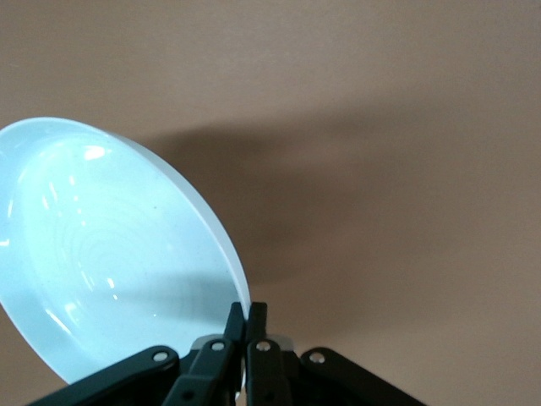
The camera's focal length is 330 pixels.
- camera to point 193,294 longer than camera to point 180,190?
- Yes
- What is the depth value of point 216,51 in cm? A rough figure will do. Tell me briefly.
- About 32cm from the camera.
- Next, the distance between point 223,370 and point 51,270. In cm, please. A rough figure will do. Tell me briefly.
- Close to 14cm.
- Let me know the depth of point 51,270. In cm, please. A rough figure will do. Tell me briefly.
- Depth: 19cm.
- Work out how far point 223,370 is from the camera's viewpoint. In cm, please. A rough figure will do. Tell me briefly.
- Its depth is about 11cm.
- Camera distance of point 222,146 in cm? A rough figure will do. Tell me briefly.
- About 35cm.
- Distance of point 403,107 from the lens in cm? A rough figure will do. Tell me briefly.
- Point 403,107 sits about 33cm away.
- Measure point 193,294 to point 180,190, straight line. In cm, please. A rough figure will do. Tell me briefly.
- The distance is about 6cm.
